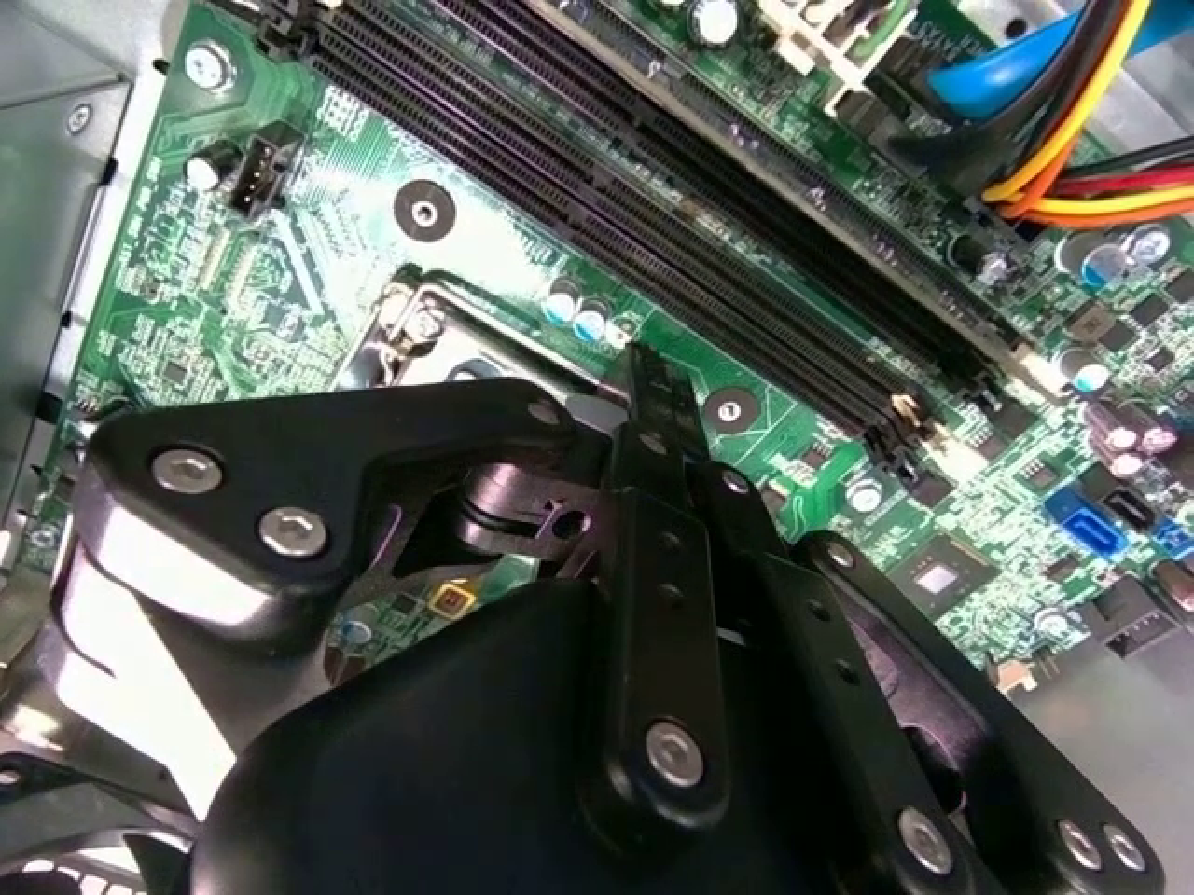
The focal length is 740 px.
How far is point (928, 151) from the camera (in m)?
0.107
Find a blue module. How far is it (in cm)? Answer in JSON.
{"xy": [1071, 511], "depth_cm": 16.2}
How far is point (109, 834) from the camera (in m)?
0.160
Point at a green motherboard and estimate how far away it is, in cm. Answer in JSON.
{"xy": [226, 306], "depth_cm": 15.5}
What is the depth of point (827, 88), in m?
0.124
